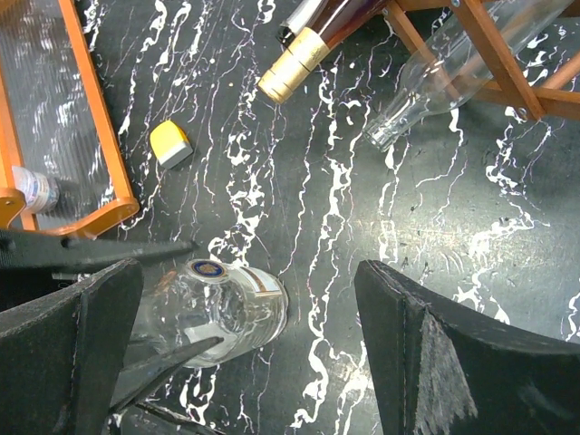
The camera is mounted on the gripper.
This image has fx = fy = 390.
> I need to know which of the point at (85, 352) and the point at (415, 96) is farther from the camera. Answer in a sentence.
That's the point at (415, 96).
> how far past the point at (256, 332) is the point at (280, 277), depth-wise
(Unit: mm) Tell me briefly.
Around 94 mm, I think.
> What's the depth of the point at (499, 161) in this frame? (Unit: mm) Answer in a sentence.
The depth is 399 mm.
